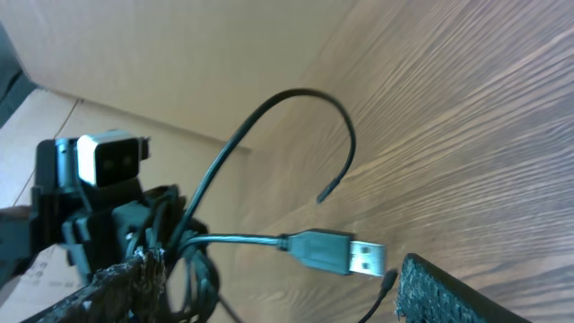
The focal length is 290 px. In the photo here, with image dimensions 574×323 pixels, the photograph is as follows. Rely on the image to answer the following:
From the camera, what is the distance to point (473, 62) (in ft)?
0.988

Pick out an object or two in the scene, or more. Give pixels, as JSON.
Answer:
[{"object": "silver USB plug", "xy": [345, 251]}]

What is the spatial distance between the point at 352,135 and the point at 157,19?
0.551 m

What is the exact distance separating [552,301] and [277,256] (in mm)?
520

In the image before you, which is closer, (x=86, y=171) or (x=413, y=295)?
(x=413, y=295)

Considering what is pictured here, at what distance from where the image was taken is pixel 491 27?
0.292 m

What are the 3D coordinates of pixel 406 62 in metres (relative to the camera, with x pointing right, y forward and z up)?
(0.170, 0.403, 0.136)

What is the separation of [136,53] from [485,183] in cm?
85.0

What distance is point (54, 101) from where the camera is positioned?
3.256ft

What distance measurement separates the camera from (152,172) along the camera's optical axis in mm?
1023

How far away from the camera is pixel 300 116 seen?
0.741 metres

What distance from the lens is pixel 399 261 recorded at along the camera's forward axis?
331 mm

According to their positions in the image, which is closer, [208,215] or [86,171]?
[86,171]

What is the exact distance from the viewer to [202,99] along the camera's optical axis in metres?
0.930

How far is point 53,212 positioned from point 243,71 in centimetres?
60.0

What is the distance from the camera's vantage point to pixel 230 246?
104.2cm

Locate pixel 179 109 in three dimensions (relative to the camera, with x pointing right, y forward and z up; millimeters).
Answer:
(-356, 989, 173)

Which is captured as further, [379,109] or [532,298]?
[379,109]
